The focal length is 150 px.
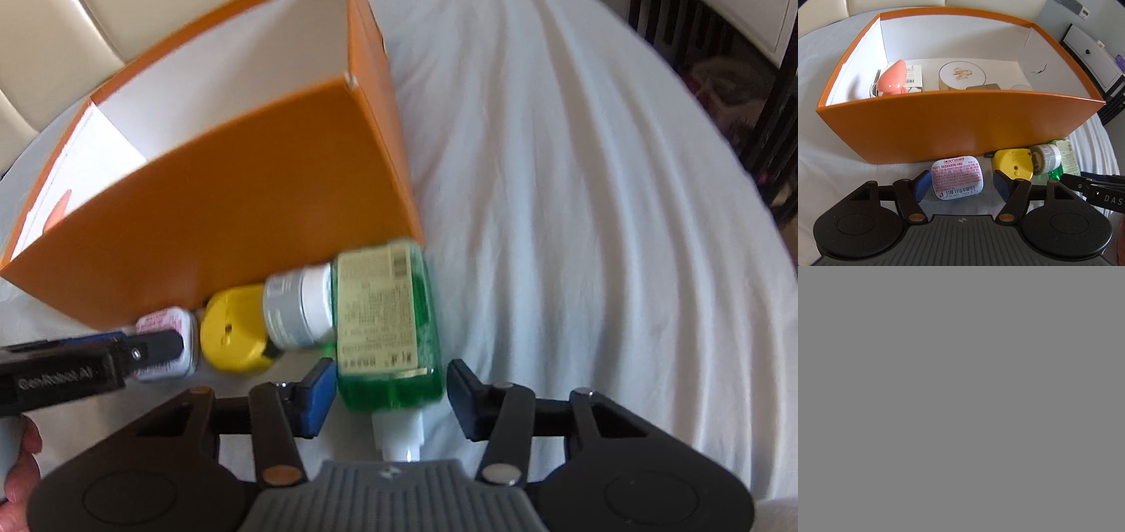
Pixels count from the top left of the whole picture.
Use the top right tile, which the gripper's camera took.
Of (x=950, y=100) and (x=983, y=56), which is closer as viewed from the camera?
(x=950, y=100)

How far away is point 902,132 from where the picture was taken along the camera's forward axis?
0.347ft

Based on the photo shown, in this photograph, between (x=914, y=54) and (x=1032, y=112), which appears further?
(x=914, y=54)

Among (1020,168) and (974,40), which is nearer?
(1020,168)

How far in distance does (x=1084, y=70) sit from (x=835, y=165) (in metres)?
0.95

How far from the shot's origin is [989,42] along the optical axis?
0.786ft

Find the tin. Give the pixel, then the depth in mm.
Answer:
[957, 179], 130 mm

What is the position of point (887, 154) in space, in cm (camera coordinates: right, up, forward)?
(-7.5, -1.7, 13.8)

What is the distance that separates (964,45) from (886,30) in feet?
0.46

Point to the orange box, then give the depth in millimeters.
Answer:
(929, 131), 112 millimeters

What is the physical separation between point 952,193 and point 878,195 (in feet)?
0.23

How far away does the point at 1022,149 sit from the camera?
0.589ft

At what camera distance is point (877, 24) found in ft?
0.50

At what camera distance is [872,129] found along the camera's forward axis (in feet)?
0.31

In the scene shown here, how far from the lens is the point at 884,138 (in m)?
0.11

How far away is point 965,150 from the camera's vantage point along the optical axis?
16.0 centimetres

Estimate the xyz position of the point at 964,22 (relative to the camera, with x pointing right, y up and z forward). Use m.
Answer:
(0.002, 0.187, 0.197)

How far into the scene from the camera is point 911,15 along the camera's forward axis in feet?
0.55

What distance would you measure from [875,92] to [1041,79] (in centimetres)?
26.6
